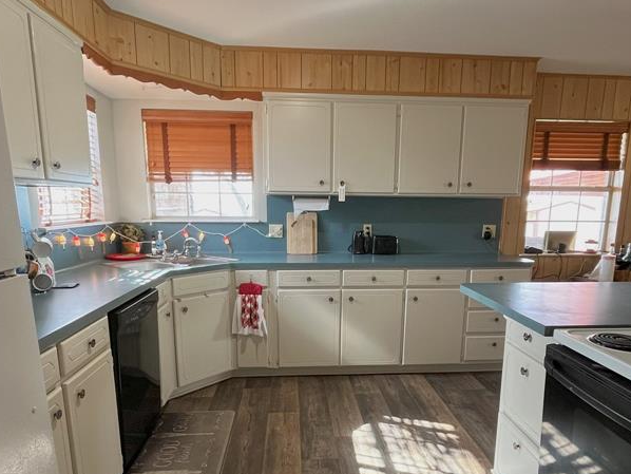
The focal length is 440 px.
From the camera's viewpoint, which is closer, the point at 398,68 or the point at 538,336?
the point at 538,336

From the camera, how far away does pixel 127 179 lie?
3727 millimetres

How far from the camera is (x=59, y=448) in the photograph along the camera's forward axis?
145 centimetres

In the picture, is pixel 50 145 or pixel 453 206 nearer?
pixel 50 145

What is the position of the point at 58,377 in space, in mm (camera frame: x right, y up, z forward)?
(-872, -483, 1469)

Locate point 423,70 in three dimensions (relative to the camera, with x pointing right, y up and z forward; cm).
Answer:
(82, 124, 347)

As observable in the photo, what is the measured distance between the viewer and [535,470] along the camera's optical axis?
5.40 ft

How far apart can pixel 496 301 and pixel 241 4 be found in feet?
7.03

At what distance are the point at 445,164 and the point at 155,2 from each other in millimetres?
2220

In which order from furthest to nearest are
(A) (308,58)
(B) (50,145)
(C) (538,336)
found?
1. (A) (308,58)
2. (B) (50,145)
3. (C) (538,336)

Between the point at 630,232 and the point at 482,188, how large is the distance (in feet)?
5.29

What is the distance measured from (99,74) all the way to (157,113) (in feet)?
2.33

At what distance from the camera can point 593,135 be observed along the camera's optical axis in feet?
12.7

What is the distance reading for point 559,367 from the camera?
1402mm

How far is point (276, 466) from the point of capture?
2.15m

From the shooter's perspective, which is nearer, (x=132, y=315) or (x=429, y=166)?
(x=132, y=315)

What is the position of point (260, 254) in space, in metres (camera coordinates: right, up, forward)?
(-0.45, -0.17, 3.67)

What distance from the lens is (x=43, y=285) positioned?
6.89ft

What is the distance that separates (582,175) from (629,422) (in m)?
3.42

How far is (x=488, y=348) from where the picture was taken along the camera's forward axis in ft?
11.0

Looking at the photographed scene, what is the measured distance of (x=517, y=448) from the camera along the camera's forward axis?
1804 mm

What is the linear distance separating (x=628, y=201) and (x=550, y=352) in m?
3.21

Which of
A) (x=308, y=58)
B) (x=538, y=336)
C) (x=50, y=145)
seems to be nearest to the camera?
(x=538, y=336)
